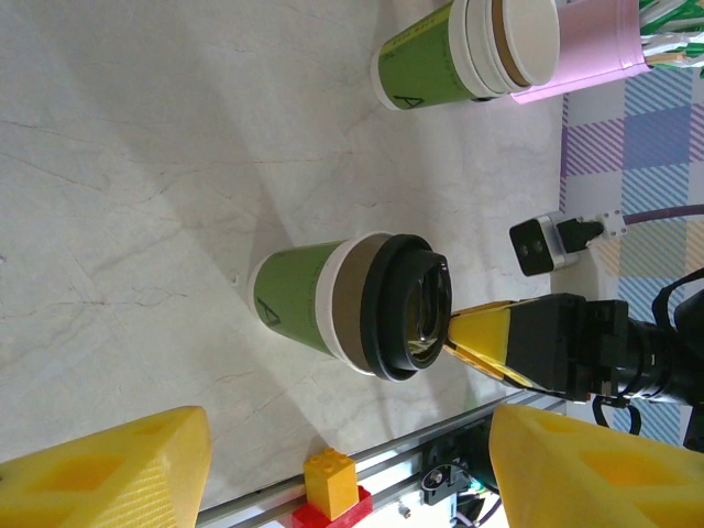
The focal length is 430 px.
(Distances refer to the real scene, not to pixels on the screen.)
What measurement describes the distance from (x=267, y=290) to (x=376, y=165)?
176 millimetres

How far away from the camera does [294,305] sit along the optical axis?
275mm

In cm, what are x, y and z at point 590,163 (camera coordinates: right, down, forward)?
(42.3, -17.7, 74.2)

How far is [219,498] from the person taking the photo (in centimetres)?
31.2

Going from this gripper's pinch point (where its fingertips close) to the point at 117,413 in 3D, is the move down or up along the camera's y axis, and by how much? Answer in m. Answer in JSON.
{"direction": "down", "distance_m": 0.056}

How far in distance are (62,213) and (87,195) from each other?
17mm

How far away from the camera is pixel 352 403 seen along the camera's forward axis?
402 mm

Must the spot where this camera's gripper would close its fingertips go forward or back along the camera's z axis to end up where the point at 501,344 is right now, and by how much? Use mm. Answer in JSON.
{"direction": "forward", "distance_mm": 175}

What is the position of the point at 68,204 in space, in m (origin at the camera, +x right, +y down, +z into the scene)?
(-0.158, -0.035, 0.243)

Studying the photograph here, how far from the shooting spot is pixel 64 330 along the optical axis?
0.244 m

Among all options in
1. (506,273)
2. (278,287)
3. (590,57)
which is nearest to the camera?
(278,287)

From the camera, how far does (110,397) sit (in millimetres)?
261

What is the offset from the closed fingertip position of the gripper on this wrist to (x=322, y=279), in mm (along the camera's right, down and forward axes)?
(-14, -27, 159)

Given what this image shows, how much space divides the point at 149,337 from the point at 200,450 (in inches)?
8.31

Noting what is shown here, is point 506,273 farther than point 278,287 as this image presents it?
Yes

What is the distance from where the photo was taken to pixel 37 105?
0.232m

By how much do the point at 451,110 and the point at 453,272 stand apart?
0.614 ft

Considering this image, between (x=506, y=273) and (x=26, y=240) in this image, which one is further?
(x=506, y=273)

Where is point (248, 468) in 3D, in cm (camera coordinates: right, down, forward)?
(-7.5, 15.5, 32.8)

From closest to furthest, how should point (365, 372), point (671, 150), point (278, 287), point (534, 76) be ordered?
1. point (365, 372)
2. point (278, 287)
3. point (534, 76)
4. point (671, 150)

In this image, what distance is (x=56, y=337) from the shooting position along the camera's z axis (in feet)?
0.792

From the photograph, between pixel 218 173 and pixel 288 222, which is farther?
pixel 288 222

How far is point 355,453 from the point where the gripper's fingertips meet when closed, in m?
0.352

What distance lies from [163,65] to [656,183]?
724 millimetres

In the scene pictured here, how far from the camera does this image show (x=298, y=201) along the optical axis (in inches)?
13.90

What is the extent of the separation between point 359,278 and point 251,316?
126 mm

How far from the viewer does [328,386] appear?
1.251ft
